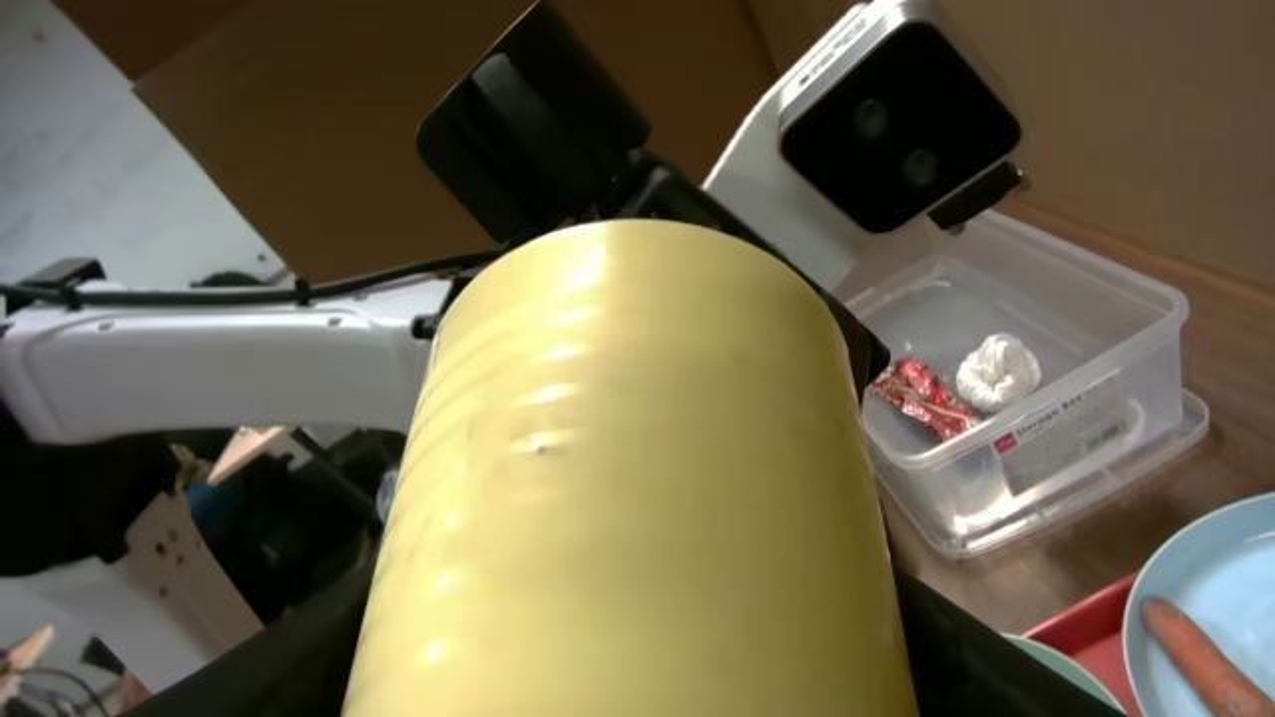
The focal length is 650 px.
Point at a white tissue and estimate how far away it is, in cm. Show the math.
Pixel: (999, 375)
Endpoints: (971, 402), (1024, 348)
Size in the image = √((1024 − 971)² + (402 − 348)²) = 76 px
Actual size ≈ 5.2 cm
Depth = focal length × actual size / size in the image = 650 × 5.2 / 76 = 44.5 cm
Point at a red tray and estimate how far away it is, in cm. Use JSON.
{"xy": [1082, 630], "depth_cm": 34.8}
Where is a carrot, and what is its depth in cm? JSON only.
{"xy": [1216, 686], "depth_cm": 28.5}
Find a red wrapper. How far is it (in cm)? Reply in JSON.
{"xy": [909, 387], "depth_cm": 53.2}
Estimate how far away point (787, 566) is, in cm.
6.9
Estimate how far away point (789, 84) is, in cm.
15.9
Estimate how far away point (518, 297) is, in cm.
8.9
